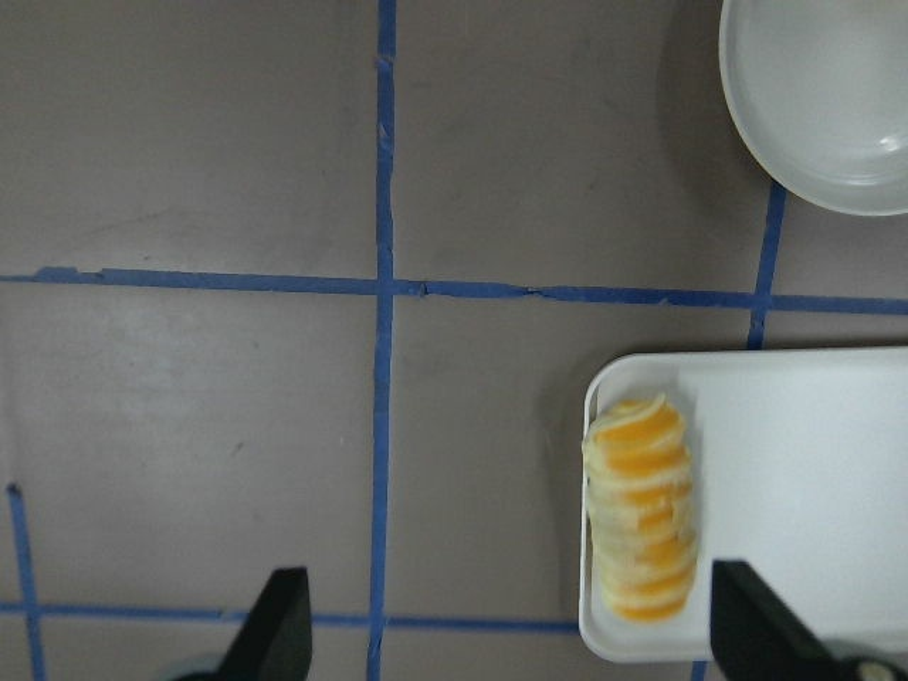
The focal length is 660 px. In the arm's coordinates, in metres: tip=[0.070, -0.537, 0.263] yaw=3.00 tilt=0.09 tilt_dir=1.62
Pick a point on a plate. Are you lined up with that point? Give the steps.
Plate: pixel (799, 432)
Where the gripper would land: (471, 353)
Error right in the image ≈ 0.214 m
Error up in the image ≈ -0.058 m
Image right, in the arm's axes = (cos(yaw), sin(yaw)) = (cos(3.00), sin(3.00)) = (-0.990, 0.141)
Image up, in the arm's axes = (-sin(yaw), cos(yaw)) = (-0.141, -0.990)
Move = error right × image right + error up × image up = 0.214 × (-0.990, 0.141) + (-0.058) × (-0.141, -0.990) = (-0.204, 0.088) m
Target = tip + move = (0.070, -0.537) + (-0.204, 0.088) = (-0.134, -0.449) m
Length of the move = √((-0.204)² + 0.088²) = 0.222 m
Lined up (within 0.02 m)? 0.222 ≥ 0.02, so no
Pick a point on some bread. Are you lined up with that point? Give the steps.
Bread: pixel (634, 453)
Where the gripper would land: (471, 353)
Error right in the image ≈ 0.095 m
Error up in the image ≈ -0.054 m
Image right, in the arm's axes = (cos(yaw), sin(yaw)) = (cos(3.00), sin(3.00)) = (-0.990, 0.141)
Image up, in the arm's axes = (-sin(yaw), cos(yaw)) = (-0.141, -0.990)
Move = error right × image right + error up × image up = 0.095 × (-0.990, 0.141) + (-0.054) × (-0.141, -0.990) = (-0.086, 0.067) m
Target = tip + move = (0.070, -0.537) + (-0.086, 0.067) = (-0.016, -0.470) m
Length of the move = √((-0.086)² + 0.067²) = 0.109 m
Lined up (within 0.02 m)? 0.109 ≥ 0.02, so no
